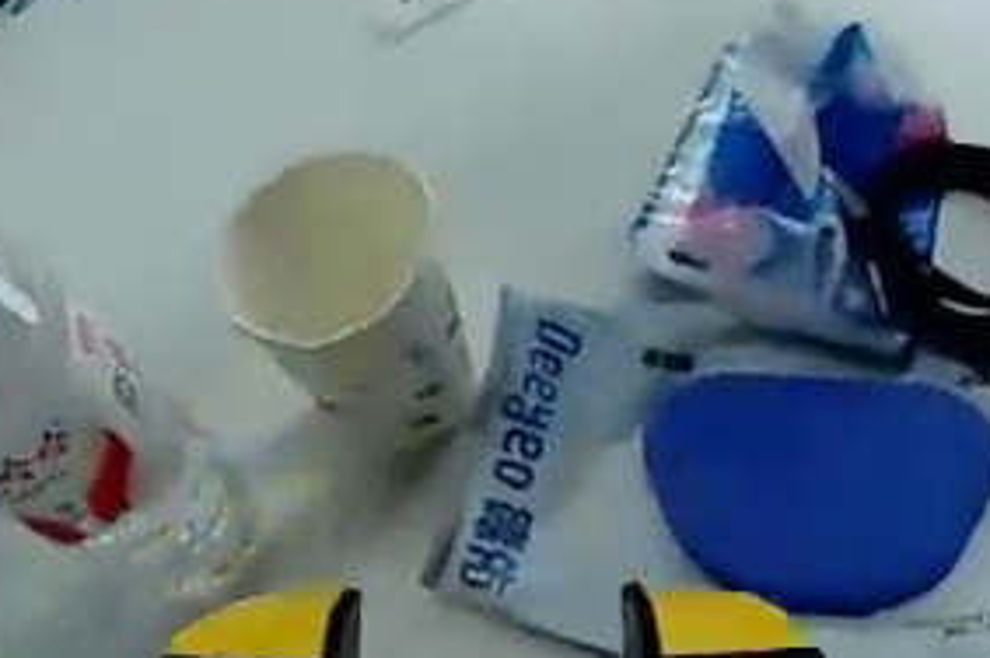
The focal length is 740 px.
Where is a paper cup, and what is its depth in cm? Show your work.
Location: (337, 281)
Edges: (307, 163), (372, 424)
Size in the image = sqrt((372 - 307)^2 + (424 - 163)^2) = 269 px
Real size ≈ 8.3 cm
Distance = focal length * real size / size in the image = 740 * 8.3 / 269 = 22.8 cm
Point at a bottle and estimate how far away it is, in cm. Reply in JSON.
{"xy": [1, 379], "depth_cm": 14.3}
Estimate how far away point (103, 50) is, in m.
0.569
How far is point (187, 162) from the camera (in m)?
0.403
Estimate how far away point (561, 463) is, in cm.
21.8
